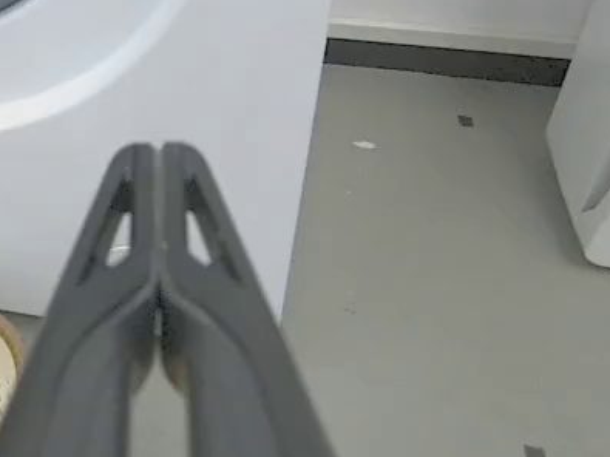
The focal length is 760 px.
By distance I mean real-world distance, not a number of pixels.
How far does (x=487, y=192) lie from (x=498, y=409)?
0.918ft

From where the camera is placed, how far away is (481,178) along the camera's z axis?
3.043 ft

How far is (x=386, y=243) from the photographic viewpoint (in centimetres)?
83.7

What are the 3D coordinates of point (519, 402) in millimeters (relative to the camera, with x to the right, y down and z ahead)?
(176, 144, 723)

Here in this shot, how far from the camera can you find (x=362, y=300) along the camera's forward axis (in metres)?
0.778

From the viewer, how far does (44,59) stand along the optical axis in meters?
0.487

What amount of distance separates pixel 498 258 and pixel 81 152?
1.569ft

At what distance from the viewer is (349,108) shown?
99.8 centimetres

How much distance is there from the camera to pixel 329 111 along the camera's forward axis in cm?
98.5

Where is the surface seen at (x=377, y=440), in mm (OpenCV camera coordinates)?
(54, 171, 676)

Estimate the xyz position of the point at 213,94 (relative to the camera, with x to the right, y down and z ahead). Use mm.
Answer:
(-58, -87, 485)

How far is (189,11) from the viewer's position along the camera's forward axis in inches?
17.35

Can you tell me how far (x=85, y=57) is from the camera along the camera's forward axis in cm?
48.4

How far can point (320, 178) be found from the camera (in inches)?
35.13
